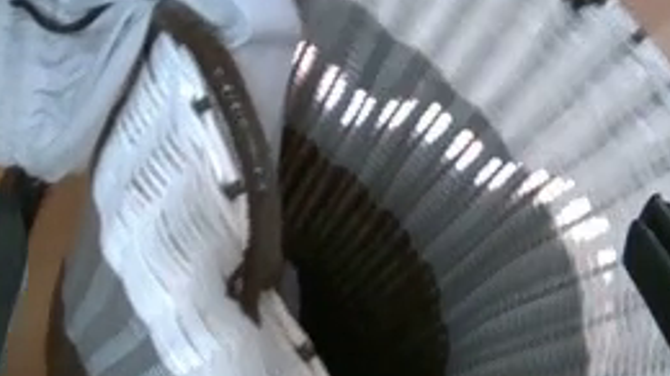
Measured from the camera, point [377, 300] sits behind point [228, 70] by 429 millimetres.
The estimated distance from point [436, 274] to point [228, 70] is 431 millimetres.
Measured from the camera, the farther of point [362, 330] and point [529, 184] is point [362, 330].
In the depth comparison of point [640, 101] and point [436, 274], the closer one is point [640, 101].
